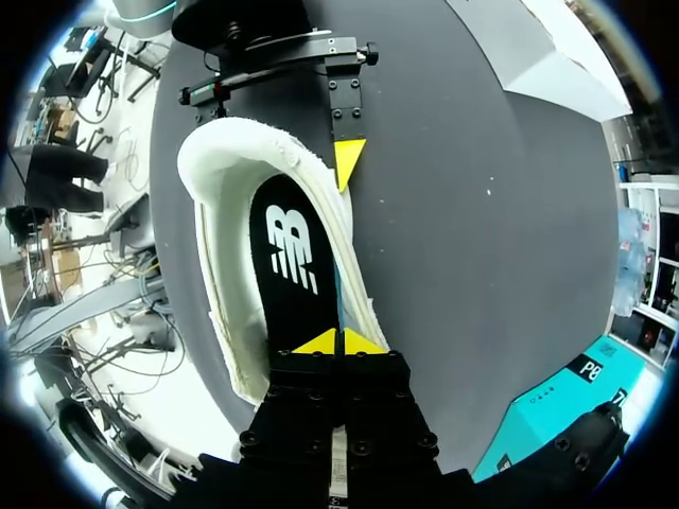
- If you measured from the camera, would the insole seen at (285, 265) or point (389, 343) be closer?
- The insole seen at (285, 265)
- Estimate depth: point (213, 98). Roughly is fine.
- Approximately 12 cm
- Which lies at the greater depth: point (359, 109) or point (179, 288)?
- Point (179, 288)
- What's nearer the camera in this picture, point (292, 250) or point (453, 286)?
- Point (292, 250)
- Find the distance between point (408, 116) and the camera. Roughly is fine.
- Approximately 16 cm
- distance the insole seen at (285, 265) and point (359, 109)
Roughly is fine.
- Approximately 11 cm
